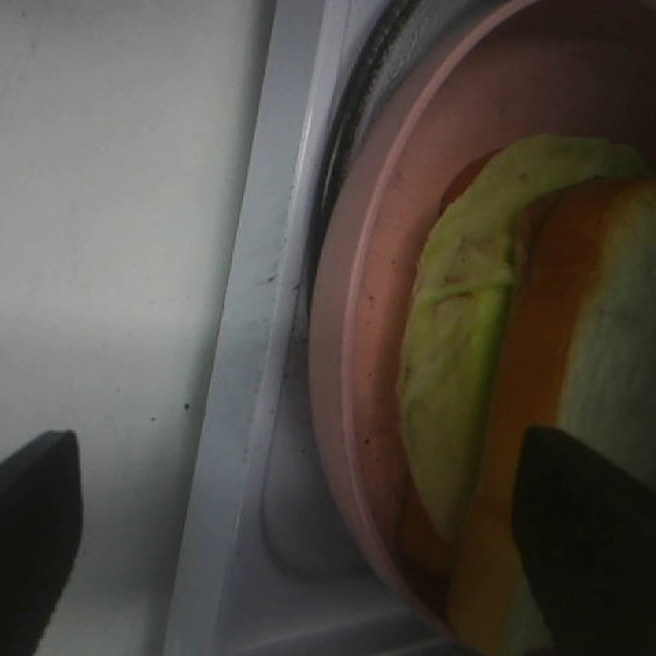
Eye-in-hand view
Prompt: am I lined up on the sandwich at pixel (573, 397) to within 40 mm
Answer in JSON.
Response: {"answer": false}

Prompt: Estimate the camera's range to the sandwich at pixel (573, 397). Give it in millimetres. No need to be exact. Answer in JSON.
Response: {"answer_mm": 182}

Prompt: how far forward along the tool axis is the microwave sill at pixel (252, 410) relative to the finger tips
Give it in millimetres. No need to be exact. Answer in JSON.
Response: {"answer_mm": 71}

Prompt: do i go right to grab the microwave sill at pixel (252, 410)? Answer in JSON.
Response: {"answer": false}

